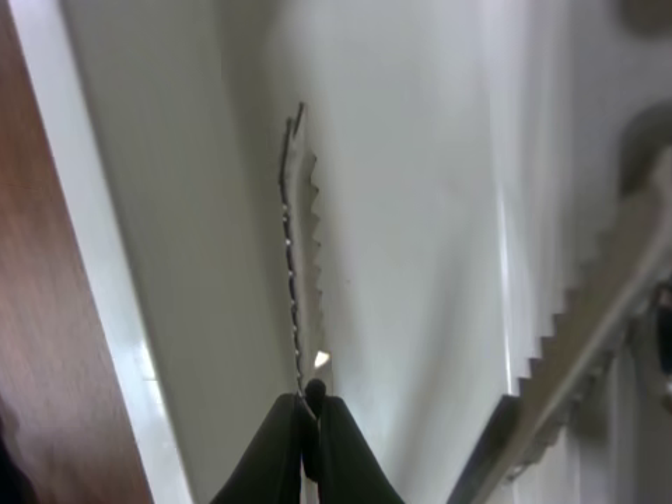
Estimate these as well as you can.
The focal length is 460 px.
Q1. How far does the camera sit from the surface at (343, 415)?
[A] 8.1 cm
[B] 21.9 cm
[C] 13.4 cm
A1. [A] 8.1 cm

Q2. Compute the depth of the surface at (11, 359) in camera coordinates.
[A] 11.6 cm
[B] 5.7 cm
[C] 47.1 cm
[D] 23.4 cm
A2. [D] 23.4 cm

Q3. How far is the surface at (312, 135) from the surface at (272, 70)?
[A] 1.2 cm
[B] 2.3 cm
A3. [B] 2.3 cm

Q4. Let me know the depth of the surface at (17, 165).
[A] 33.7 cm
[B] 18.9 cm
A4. [B] 18.9 cm

